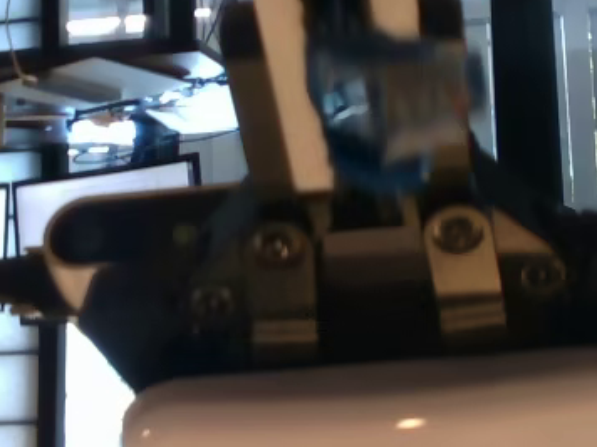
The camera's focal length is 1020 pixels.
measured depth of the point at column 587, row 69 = 3.15 m
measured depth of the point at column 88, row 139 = 2.27 m
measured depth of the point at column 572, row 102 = 3.16 m
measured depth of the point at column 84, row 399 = 2.46 m
